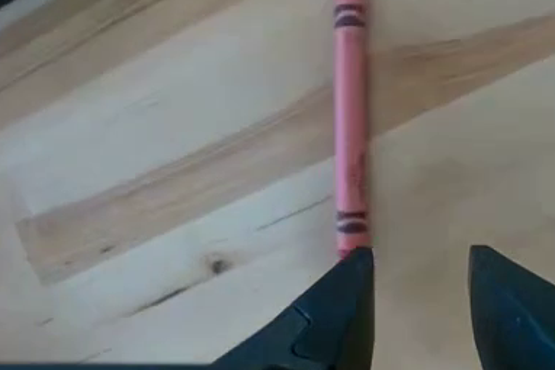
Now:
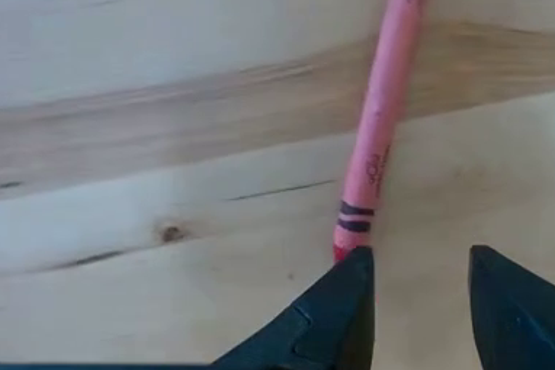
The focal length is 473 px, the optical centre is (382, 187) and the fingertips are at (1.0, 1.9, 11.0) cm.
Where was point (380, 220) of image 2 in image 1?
[374, 221]
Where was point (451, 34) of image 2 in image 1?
[395, 58]
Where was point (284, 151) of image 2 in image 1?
[289, 181]
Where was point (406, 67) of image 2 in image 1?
[362, 93]
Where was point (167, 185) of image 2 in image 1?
[209, 227]
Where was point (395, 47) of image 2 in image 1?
[348, 80]
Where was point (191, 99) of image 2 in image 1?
[215, 158]
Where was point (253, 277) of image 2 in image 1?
[284, 292]
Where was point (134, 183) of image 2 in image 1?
[185, 231]
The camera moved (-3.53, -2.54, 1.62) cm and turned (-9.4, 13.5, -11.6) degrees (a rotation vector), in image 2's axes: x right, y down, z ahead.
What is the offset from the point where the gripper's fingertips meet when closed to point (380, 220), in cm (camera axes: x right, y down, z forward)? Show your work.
In image 1: (374, 221)
Lens distortion: small
With the camera's turn undone = (374, 221) rotated by (9.4, -13.5, 11.6) degrees = (261, 129)
Shift in x = 261 - 380 = -119 px
Pixels from centre = 261 - 382 = -121 px
Depth = (focal length * move right - pixels from centre * move ahead) / shift = (473 * (-3.53) - (-121) * 1.62) / (-119) = (-1669.69 - (-196.02)) / (-119) = -1473.67 / (-119) = 12.4 cm
Right of the camera = (x - centre x) * depth / focal length = (380 - 382) * 12.4 / 473 = -0.1 cm
Down from the camera = (y - centre y) * depth / focal length = (220 - 187) * 12.4 / 473 = 0.9 cm
Offset = (right, down, depth) - fingertips = (-0.1, 0.9, 12.4) - (1.0, 1.9, 11.0) = (-1.1, -1.0, 1.4) cm
Between the fingers? no
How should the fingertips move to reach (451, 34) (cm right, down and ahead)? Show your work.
In image 1: (395, 58)
Lens distortion: small
With the camera's turn undone = (395, 58) rotated by (9.4, -13.5, 11.6) degrees = (316, -39)
Shift in x = 316 - 451 = -135 px
Pixels from centre = 316 - 382 = -66 px
Depth = (focal length * move right - pixels from centre * move ahead) / shift = (473 * (-3.53) - (-66) * 1.62) / (-135) = (-1669.69 - (-106.92)) / (-135) = -1562.77 / (-135) = 11.6 cm
Right of the camera = (x - centre x) * depth / focal length = (451 - 382) * 11.6 / 473 = 1.7 cm
Down from the camera = (y - centre y) * depth / focal length = (34 - 187) * 11.6 / 473 = -3.8 cm
Offset = (right, down, depth) - fingertips = (1.7, -3.8, 11.6) - (1.0, 1.9, 11.0) = (0.7, -5.7, 0.6) cm
Between the fingers? no
